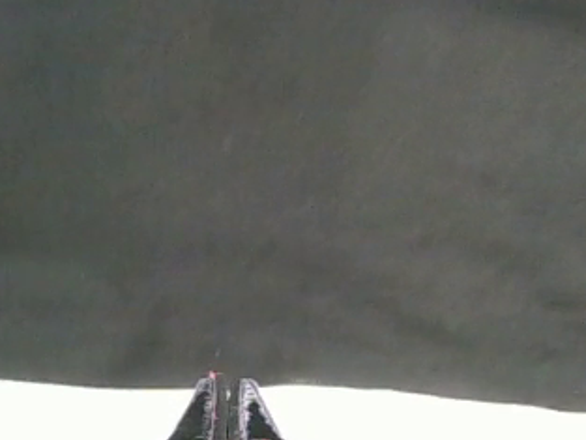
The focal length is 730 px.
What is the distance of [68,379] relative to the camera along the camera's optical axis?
213mm

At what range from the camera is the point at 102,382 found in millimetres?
214

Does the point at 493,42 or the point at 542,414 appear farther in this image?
the point at 542,414

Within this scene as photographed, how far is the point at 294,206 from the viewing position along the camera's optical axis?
0.208 m

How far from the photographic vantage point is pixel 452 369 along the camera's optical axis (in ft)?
0.729

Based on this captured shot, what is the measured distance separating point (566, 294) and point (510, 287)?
17 mm

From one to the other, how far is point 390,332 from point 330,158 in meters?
0.055

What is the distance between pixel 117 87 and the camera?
0.196m

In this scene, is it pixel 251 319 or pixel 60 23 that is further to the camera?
pixel 251 319

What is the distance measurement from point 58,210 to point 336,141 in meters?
0.079

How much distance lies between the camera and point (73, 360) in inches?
8.33

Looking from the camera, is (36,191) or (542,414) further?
(542,414)

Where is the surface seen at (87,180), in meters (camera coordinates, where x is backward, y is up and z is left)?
(-0.201, 0.011, 0.057)

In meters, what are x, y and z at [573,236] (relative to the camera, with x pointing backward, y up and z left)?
(-0.216, -0.005, -0.080)

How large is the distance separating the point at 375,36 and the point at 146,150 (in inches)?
2.64

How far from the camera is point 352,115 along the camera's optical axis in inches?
7.99

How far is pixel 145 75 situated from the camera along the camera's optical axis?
0.196 m

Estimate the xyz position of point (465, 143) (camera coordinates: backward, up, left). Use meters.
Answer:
(-0.207, 0.020, -0.046)

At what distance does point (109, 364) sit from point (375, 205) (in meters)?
0.091

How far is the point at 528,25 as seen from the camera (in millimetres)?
201

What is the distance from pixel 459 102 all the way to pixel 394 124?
18 millimetres
